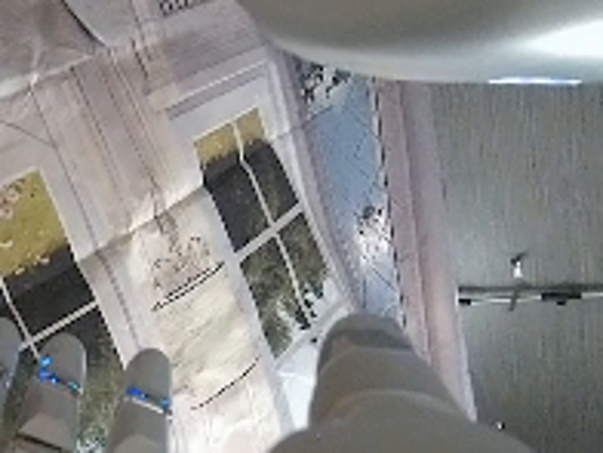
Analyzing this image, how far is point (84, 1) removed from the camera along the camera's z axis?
67.4 centimetres

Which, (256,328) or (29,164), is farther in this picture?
(256,328)

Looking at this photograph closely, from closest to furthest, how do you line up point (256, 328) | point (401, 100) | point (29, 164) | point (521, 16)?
point (521, 16), point (29, 164), point (256, 328), point (401, 100)

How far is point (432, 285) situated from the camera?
1.145 m

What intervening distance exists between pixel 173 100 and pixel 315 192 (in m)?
0.261

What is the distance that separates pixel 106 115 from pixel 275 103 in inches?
11.23

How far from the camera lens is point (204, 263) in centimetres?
72.6

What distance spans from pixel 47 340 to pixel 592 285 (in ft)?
5.688

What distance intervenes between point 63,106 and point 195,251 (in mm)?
191

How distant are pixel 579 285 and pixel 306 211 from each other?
1345 millimetres

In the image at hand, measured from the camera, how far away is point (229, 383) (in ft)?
2.394

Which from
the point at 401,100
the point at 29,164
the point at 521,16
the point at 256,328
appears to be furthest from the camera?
the point at 401,100

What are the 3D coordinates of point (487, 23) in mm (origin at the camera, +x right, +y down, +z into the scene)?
(32, -35, 163)

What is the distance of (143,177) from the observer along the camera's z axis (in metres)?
0.680

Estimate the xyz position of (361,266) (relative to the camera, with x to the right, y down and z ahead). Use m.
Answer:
(0.070, 0.054, 1.003)

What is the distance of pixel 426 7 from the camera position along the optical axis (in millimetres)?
163

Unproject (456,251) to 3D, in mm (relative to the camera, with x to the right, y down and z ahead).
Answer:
(407, 83, 2233)

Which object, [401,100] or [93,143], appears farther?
[401,100]

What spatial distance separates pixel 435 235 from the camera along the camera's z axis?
114.0 cm

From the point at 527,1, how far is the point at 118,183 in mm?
540

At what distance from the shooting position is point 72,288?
60.2 centimetres

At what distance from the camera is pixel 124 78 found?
693 millimetres
